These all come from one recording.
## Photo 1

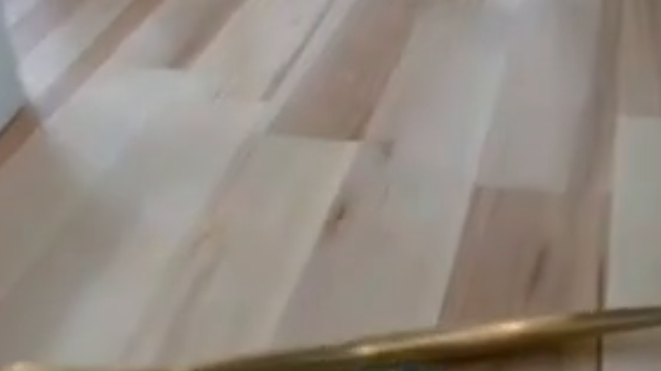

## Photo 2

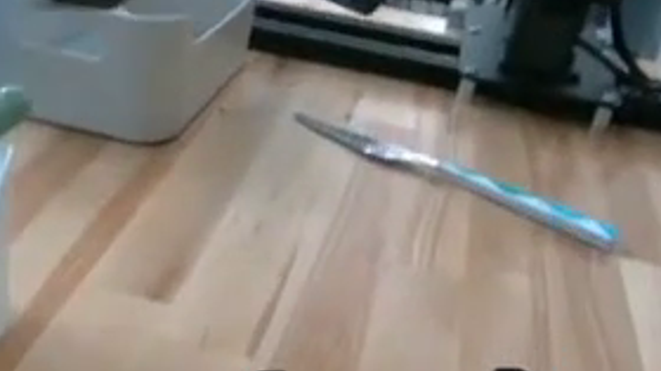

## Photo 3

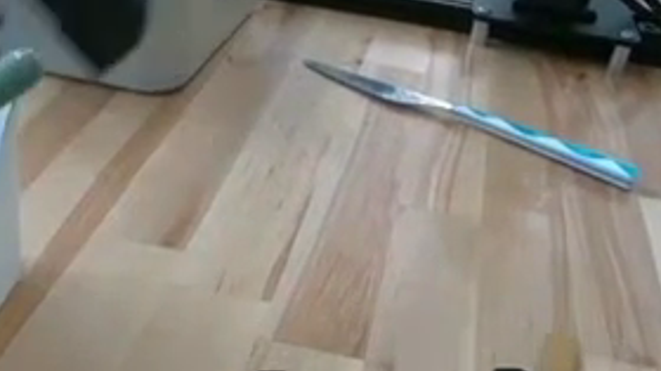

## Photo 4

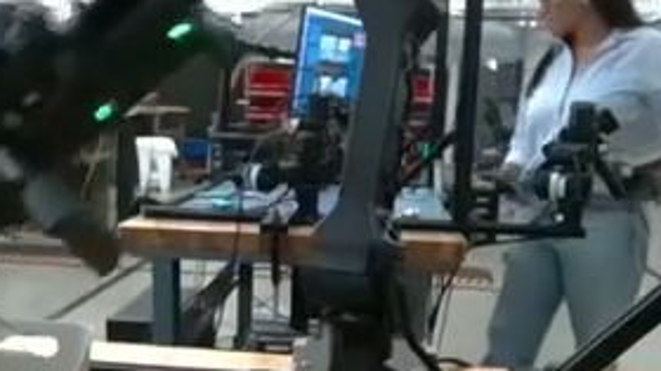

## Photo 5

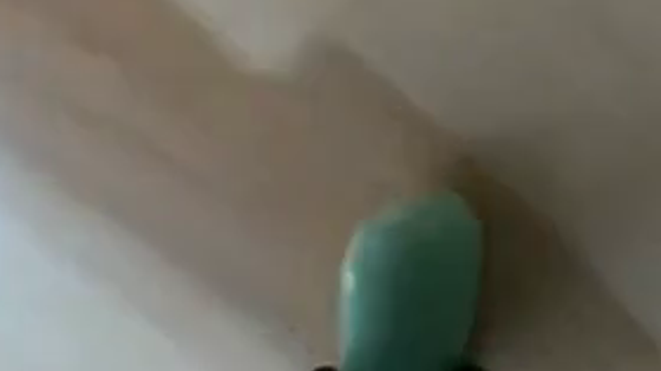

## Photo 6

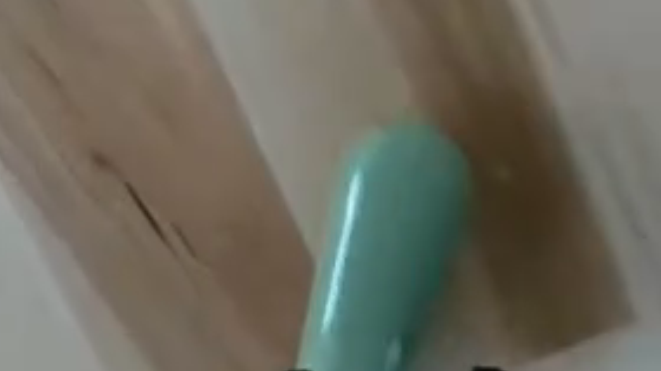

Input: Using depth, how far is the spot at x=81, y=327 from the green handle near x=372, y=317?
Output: 5.5 centimeters
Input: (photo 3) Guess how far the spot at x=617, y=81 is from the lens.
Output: 57.2 centimeters
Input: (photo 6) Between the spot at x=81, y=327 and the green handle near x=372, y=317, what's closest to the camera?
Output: the green handle near x=372, y=317
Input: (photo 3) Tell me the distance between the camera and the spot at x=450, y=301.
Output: 33.8 centimeters
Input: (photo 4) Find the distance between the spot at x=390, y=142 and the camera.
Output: 64.2 centimeters
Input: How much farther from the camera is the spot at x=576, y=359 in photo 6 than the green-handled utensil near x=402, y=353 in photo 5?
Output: 2.6 centimeters
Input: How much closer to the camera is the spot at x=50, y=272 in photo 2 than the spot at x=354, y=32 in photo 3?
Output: 23.5 centimeters
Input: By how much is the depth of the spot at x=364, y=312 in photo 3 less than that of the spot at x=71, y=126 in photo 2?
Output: 15.6 centimeters
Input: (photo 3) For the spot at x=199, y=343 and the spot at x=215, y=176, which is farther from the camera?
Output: the spot at x=215, y=176
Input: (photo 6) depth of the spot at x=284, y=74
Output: 12.3 centimeters
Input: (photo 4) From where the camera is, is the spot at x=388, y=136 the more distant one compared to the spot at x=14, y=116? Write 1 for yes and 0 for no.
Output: 1
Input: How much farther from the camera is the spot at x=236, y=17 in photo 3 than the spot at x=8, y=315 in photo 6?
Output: 42.0 centimeters
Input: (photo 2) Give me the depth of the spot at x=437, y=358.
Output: 34.2 centimeters
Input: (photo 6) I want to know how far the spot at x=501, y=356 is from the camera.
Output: 12.4 centimeters
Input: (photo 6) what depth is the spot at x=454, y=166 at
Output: 11.6 centimeters
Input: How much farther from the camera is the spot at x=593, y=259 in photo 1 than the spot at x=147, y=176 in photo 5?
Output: 12.4 centimeters
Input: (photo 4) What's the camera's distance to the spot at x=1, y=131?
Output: 38.4 centimeters
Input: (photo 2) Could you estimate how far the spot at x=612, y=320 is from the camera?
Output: 38.5 centimeters
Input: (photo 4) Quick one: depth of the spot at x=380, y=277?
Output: 61.8 centimeters
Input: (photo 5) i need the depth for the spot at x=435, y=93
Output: 8.7 centimeters
